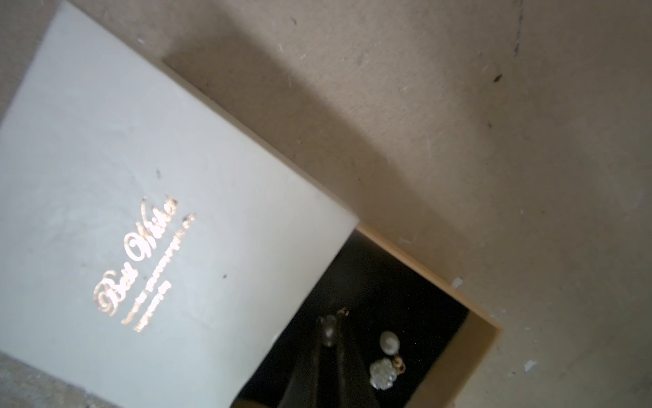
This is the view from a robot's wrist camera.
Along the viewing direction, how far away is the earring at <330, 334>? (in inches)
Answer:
approximately 3.6 in
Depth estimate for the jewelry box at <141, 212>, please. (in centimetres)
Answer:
approximately 6.5 cm
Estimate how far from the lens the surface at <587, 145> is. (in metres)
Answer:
approximately 0.114 m
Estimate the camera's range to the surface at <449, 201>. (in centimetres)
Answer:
approximately 11.1 cm
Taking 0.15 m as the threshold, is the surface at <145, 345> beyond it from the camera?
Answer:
no
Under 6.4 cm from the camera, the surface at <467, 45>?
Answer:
no
